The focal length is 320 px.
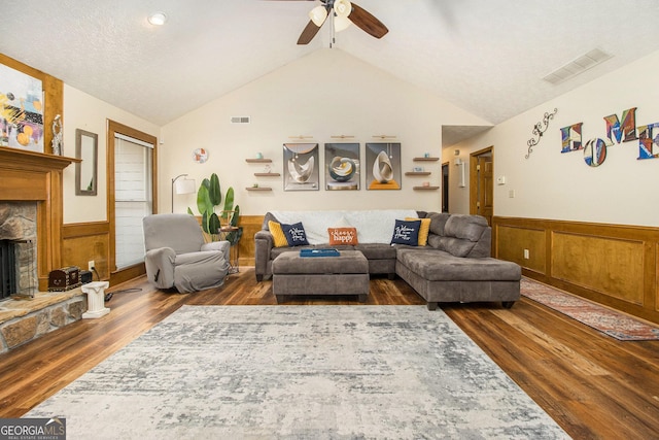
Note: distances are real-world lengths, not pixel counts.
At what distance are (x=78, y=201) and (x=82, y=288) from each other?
3.88 ft

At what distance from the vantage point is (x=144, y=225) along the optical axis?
3.80 metres

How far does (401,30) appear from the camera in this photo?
12.7ft

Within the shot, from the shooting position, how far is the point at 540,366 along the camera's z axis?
192cm

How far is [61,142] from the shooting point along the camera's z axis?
3.14m

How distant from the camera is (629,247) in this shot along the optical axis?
285 cm

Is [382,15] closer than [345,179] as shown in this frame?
Yes

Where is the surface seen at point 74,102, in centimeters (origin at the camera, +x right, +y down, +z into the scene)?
(-273, -126, 341)

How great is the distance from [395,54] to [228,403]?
15.0 ft

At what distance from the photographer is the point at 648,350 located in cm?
213

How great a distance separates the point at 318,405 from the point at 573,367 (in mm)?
1562

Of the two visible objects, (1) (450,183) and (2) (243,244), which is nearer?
(2) (243,244)

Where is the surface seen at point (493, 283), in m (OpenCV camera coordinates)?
(1.50, 0.58, 2.91)

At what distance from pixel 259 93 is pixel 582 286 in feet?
16.6

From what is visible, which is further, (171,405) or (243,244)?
(243,244)

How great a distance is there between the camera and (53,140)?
3.04 metres

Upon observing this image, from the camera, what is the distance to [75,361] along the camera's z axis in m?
2.02

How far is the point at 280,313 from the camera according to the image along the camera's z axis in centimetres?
287

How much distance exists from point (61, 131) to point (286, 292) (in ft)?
9.05

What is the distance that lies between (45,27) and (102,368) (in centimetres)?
277

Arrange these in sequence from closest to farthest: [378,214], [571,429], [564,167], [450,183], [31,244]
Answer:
[571,429] → [31,244] → [564,167] → [378,214] → [450,183]

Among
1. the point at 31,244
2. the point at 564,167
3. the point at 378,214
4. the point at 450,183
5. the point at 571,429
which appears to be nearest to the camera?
the point at 571,429

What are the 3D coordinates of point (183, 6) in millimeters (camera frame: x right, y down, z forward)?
(-1421, -2078, 3102)
